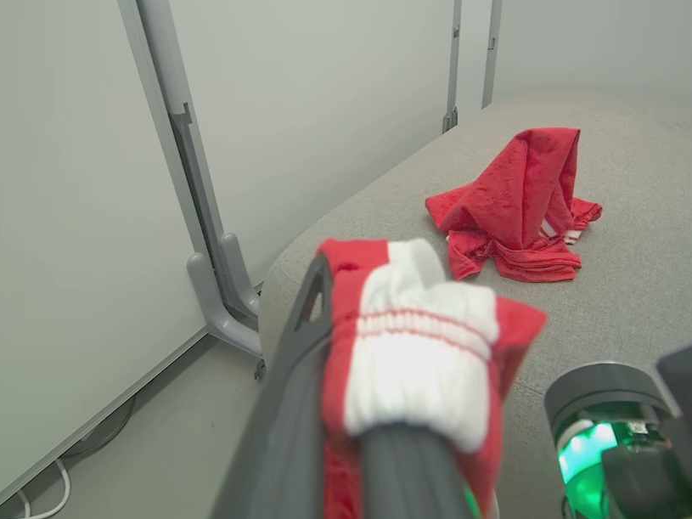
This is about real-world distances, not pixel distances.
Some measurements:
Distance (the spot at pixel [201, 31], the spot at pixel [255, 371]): 25 in
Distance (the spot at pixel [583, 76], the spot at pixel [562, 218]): 40 in
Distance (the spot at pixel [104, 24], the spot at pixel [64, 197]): 9 in
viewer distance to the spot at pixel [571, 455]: 6 in
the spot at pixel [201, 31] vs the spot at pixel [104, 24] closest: the spot at pixel [104, 24]
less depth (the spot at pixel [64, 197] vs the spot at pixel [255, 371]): the spot at pixel [64, 197]
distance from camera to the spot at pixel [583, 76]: 46 in
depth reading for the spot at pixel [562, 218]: 17 in
